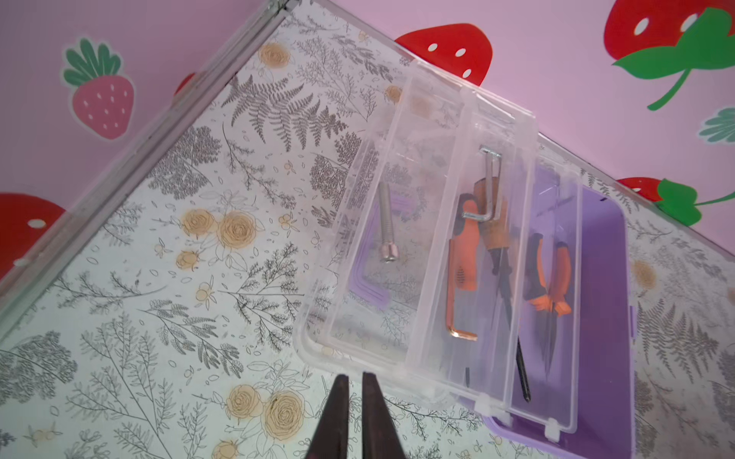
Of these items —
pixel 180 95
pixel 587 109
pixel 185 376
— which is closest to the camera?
pixel 185 376

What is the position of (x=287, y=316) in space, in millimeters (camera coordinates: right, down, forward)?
(-73, 75, 272)

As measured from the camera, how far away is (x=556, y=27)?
0.332 meters

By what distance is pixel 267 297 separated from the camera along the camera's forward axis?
0.273m

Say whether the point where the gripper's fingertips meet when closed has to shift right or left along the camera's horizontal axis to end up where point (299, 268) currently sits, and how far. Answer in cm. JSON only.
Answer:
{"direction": "left", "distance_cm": 6.4}

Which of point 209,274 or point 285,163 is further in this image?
point 285,163

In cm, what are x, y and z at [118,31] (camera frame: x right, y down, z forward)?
(-23.6, -19.5, 25.5)

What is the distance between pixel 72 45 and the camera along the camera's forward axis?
0.228 metres

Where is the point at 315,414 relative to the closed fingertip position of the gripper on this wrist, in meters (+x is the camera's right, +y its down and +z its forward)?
(-0.040, 0.109, 0.159)

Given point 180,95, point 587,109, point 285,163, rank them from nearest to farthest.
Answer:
1. point 285,163
2. point 180,95
3. point 587,109

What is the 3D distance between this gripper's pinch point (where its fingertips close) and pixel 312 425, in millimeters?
200

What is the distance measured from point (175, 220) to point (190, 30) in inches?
9.31

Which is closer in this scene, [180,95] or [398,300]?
[398,300]

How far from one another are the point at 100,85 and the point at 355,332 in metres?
0.356

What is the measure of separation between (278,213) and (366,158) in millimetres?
135

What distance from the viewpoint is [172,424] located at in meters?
0.230

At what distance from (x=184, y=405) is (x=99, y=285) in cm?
13.6

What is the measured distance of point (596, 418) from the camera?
0.878 feet

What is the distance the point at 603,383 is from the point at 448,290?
0.764 ft

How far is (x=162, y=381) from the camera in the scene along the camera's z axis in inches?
9.31

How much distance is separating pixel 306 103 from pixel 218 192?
0.160m

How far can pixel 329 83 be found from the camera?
362mm

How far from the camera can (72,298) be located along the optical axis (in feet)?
0.787

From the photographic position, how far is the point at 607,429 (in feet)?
0.839

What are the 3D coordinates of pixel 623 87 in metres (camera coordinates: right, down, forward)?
(0.361, -0.195, 0.348)

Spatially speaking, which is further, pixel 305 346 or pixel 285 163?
pixel 285 163

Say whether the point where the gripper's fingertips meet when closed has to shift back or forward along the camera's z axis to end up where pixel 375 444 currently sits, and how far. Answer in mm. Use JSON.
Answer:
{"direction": "back", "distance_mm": 32}
